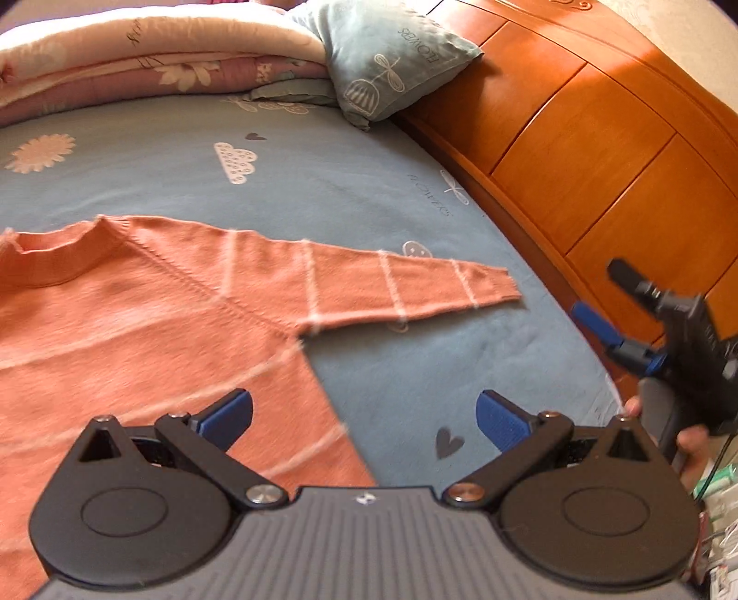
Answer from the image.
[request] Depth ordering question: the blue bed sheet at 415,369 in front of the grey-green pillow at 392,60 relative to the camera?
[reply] Yes.
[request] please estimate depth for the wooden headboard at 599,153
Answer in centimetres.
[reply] 51.7 centimetres.
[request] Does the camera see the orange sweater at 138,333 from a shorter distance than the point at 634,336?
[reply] Yes.
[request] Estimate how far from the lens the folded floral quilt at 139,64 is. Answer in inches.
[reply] 19.2 inches.
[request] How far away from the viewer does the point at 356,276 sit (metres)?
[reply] 0.453 metres.
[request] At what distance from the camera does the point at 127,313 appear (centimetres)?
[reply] 29.0 centimetres.
